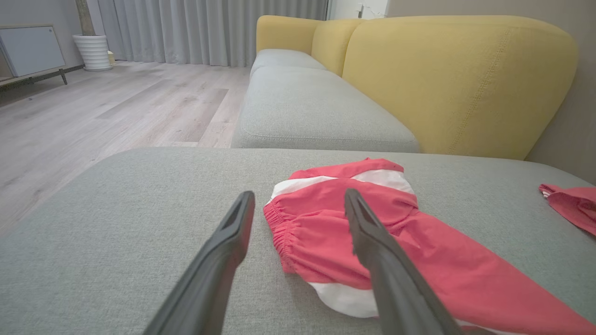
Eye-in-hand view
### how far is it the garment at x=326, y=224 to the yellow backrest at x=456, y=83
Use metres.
0.647 metres

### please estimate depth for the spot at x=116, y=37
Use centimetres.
302.7 centimetres

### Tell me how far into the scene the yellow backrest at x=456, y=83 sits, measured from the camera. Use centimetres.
61.2 centimetres

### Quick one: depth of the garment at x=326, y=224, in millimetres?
213 millimetres

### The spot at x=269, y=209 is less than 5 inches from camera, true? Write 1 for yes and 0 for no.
0

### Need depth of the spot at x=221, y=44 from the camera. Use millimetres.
3235 millimetres

